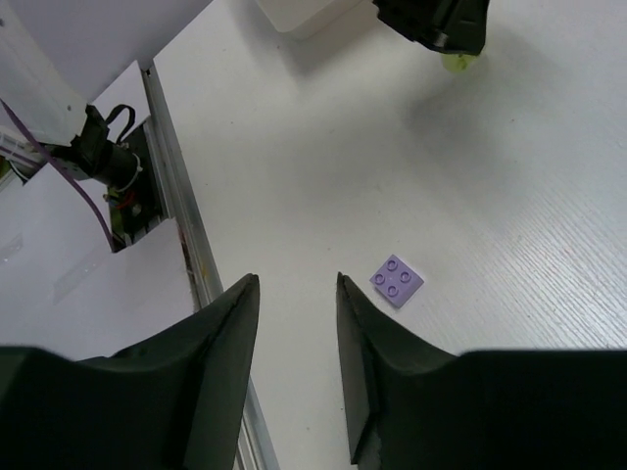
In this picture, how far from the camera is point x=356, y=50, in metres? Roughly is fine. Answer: 0.47 m
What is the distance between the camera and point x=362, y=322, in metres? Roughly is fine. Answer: 0.09 m
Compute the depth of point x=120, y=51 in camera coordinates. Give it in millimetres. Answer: 735 mm
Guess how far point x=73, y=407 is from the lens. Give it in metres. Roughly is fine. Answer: 0.04 m
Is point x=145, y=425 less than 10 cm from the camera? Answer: Yes
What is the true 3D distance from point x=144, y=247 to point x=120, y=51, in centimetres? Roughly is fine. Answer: 45 cm
